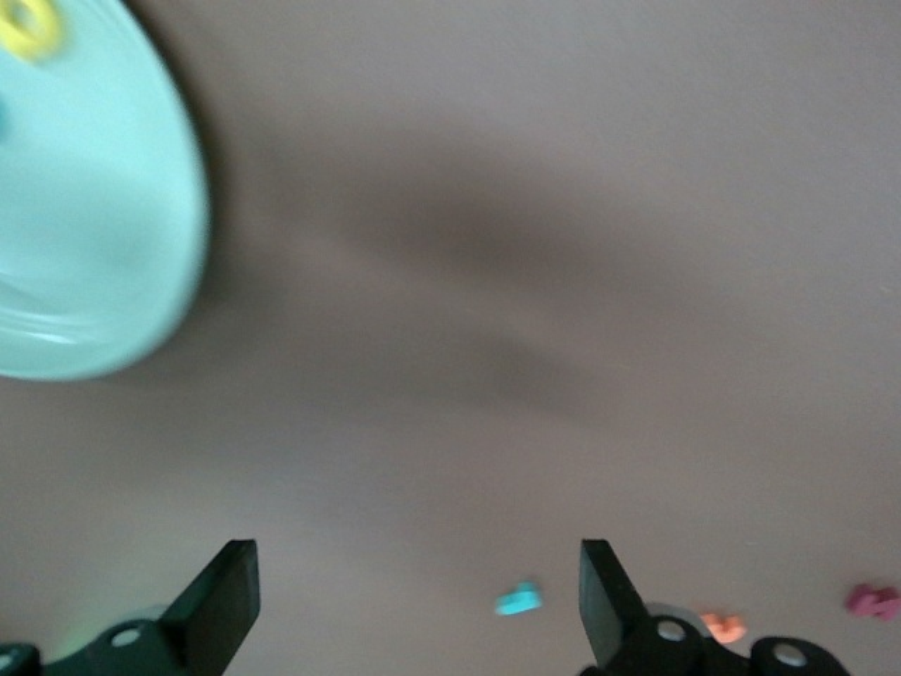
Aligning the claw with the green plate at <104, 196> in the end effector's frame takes 14.2 centimetres to the left and 12.0 centimetres up.
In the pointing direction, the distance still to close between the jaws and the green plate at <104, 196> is 8.1 centimetres.
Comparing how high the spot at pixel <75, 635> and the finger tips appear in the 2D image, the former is lower.
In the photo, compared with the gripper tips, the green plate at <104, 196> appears higher.
